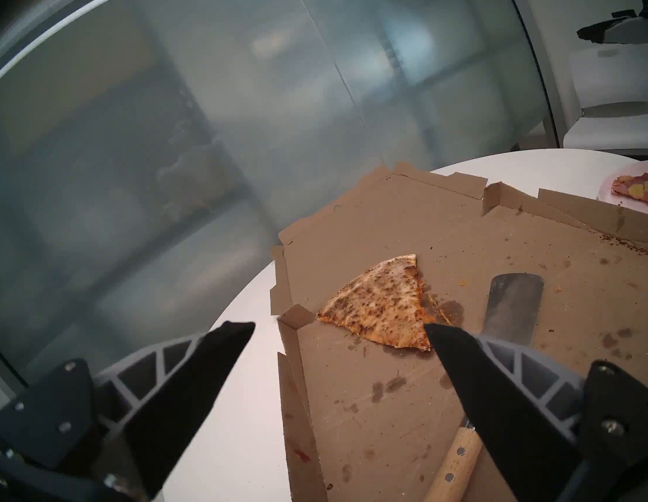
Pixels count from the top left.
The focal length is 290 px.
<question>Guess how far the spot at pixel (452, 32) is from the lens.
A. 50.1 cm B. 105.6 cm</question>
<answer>B. 105.6 cm</answer>
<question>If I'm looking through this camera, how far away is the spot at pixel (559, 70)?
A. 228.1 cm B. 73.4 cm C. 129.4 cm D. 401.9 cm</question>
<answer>C. 129.4 cm</answer>
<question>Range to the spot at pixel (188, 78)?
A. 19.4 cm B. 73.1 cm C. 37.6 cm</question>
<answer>B. 73.1 cm</answer>
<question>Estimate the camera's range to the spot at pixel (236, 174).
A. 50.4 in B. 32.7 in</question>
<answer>B. 32.7 in</answer>
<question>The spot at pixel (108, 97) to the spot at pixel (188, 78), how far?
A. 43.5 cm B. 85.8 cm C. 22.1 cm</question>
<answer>C. 22.1 cm</answer>
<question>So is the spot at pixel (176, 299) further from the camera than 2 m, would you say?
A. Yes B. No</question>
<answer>B. No</answer>
